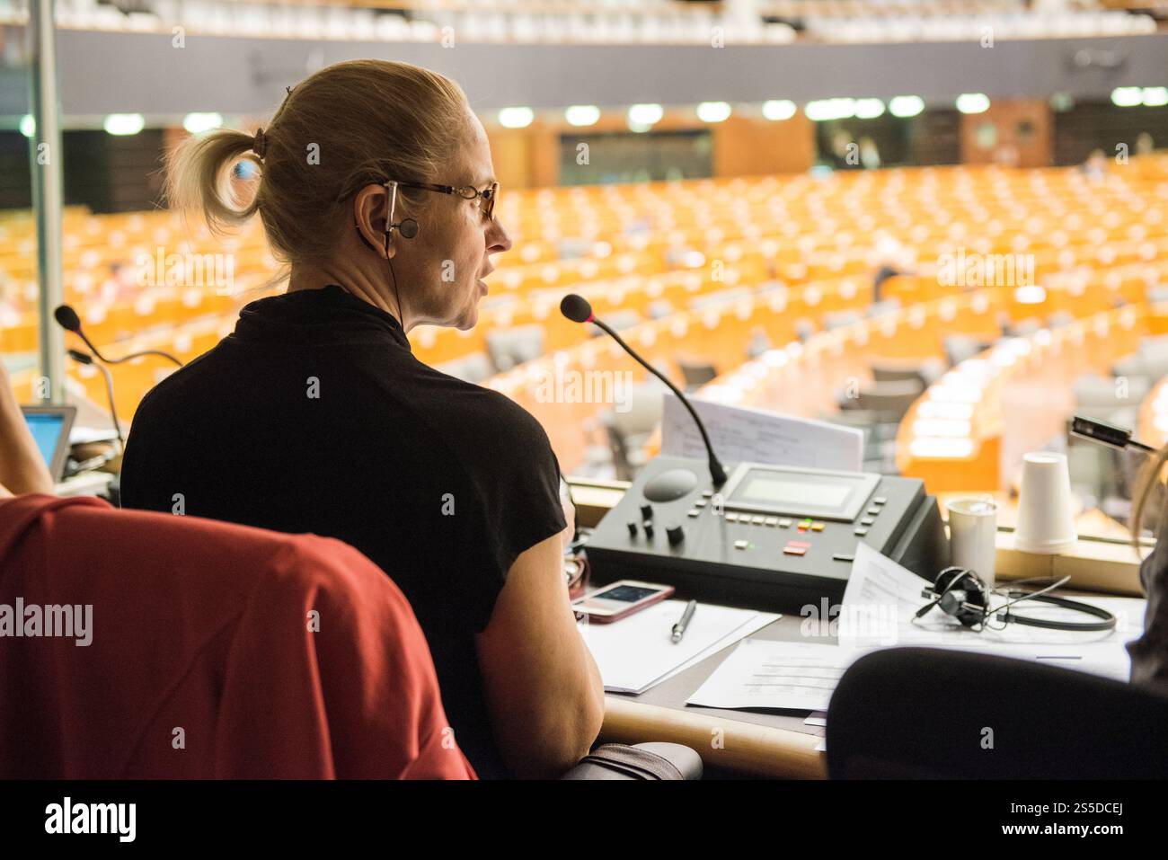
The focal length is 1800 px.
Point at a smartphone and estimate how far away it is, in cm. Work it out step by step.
Location: (620, 599)
Edges: (576, 610), (672, 587)
Size in pixels = sqrt((672 - 576)^2 + (610 - 587)^2) = 99 px
Physical size ≈ 10.0 cm
Depth = focal length * physical size / size in pixels = 1800 * 10.0 / 99 = 181.8 cm
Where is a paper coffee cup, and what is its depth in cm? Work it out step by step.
Location: (1046, 505)
Edges: (1046, 451), (1046, 554)
Size in pixels = 554 - 451 = 103 px
Physical size ≈ 10.9 cm
Depth = focal length * physical size / size in pixels = 1800 * 10.9 / 103 = 190.5 cm
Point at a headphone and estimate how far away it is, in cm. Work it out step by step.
Location: (979, 611)
Edges: (921, 592), (1114, 621)
Size in pixels = sqrt((1114 - 921)^2 + (621 - 592)^2) = 195 px
Physical size ≈ 19.3 cm
Depth = focal length * physical size / size in pixels = 1800 * 19.3 / 195 = 178.2 cm
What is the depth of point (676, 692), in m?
1.63
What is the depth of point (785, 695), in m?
1.60
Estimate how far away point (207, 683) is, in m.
1.18
